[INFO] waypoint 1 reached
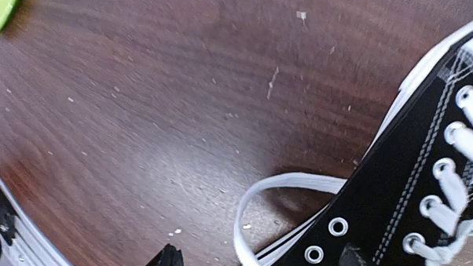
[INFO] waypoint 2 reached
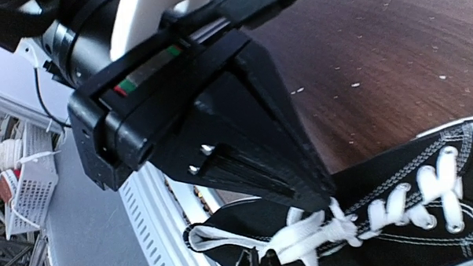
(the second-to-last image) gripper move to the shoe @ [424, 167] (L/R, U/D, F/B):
right 7.1 cm / up 2.8 cm / forward 1.9 cm
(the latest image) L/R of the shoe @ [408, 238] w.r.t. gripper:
right
